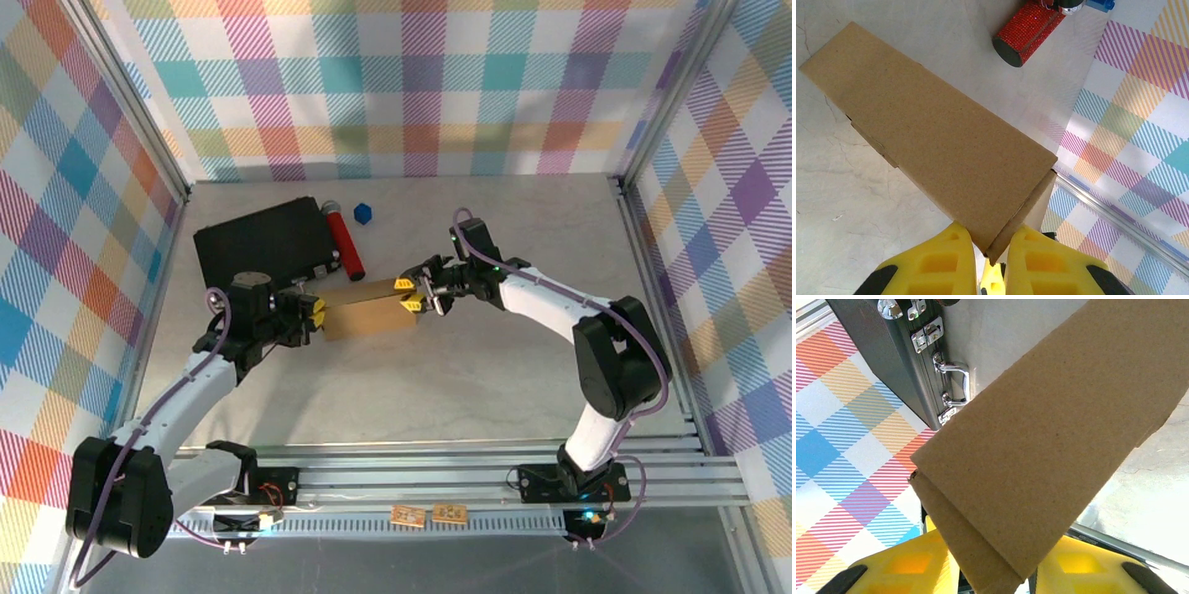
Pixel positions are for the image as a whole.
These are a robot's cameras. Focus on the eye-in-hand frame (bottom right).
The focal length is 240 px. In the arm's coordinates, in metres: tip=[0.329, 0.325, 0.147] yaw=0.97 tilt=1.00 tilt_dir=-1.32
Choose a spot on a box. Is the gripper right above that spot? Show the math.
Box: at (1054, 434)
Where the gripper would land: (1169, 350)
Error right in the picture: about -0.006 m
Error up in the picture: about 0.035 m (as if seen from straight overhead; perspective puts the point's pixel below the landing spot)
Picture right, in the arm's axes = (cos(yaw), sin(yaw)) = (cos(0.97), sin(0.97)) = (0.565, 0.825)
Picture up, in the arm's axes = (-sin(yaw), cos(yaw)) = (-0.825, 0.565)
Move = error right * picture right + error up * picture up = -0.006 * (0.565, 0.825) + 0.035 * (-0.825, 0.565) = (-0.032, 0.015) m
Goal = tip + move = (0.329, 0.325) + (-0.032, 0.015) = (0.297, 0.340) m
Length of the move = sqrt((-0.032)^2 + 0.015^2) = 0.035 m
Lined up (within 0.02 m)? 0.035 >= 0.02, so no
